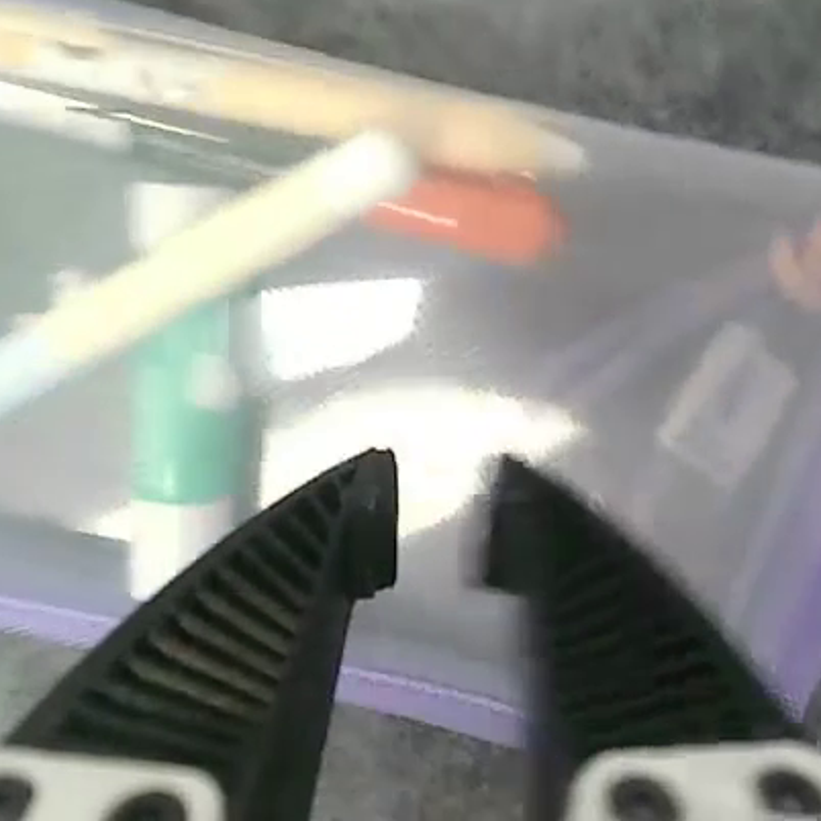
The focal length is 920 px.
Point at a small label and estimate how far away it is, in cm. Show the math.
Position in the image: (728, 407)
Edges: (691, 464), (767, 350)
Size in the image = √((767 - 691)² + (464 - 350)²) = 137 px
True size ≈ 2.9 cm
Depth = focal length × true size / size in the image = 920 × 2.9 / 137 = 19.5 cm
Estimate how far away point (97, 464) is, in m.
0.20
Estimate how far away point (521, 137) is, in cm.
19.4
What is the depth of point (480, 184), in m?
0.20
